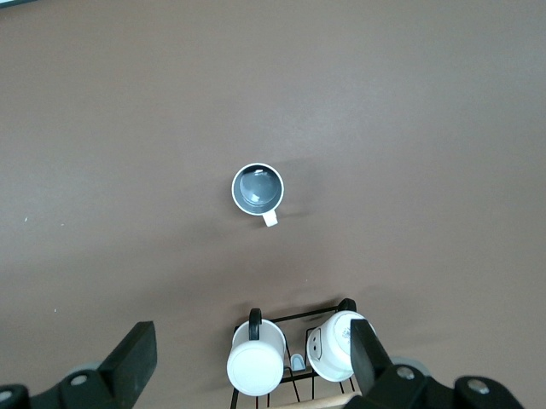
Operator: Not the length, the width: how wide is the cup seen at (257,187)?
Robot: 8.9 centimeters
